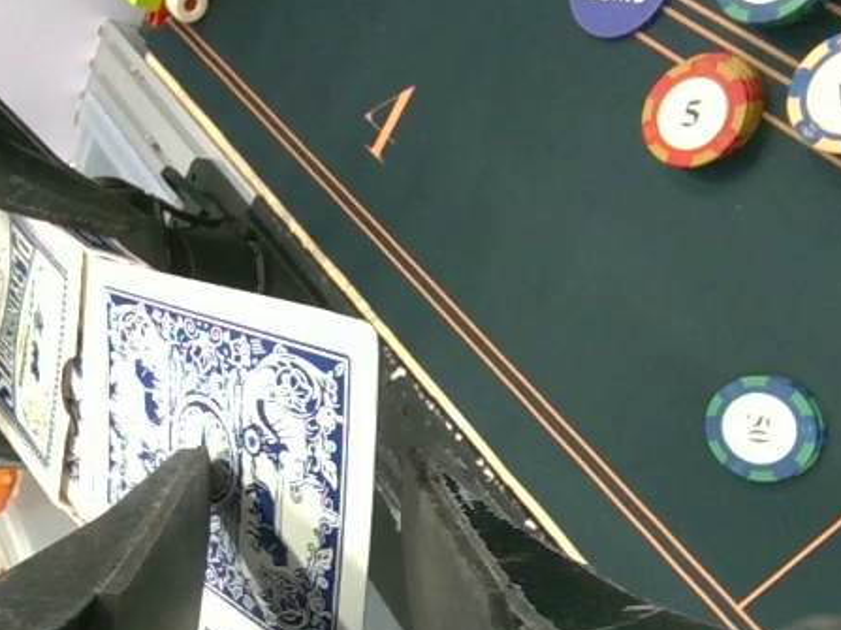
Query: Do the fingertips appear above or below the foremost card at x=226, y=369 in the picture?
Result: below
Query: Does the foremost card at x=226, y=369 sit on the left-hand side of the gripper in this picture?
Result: yes
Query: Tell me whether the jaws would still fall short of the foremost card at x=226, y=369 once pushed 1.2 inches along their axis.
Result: no
